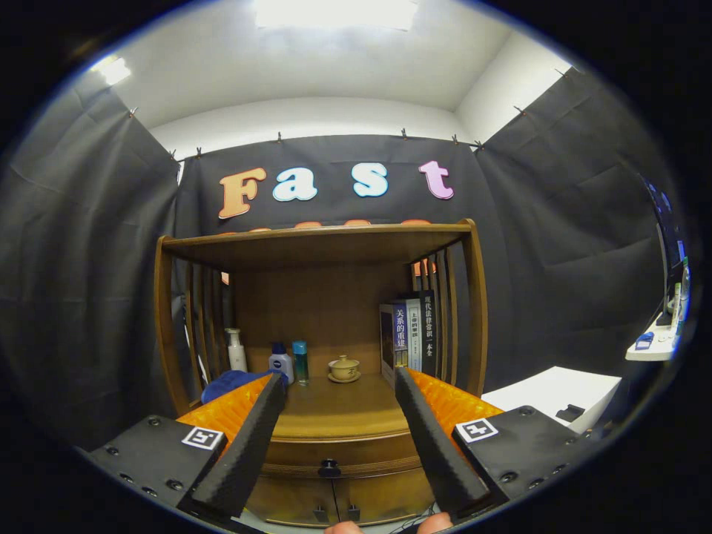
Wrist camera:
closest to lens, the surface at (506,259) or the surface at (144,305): the surface at (144,305)
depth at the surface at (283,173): 1.238 metres
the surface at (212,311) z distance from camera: 0.510 metres
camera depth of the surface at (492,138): 1.295 metres
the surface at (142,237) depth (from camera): 0.751 metres
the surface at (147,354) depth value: 0.656 metres
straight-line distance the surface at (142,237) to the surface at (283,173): 0.880 metres
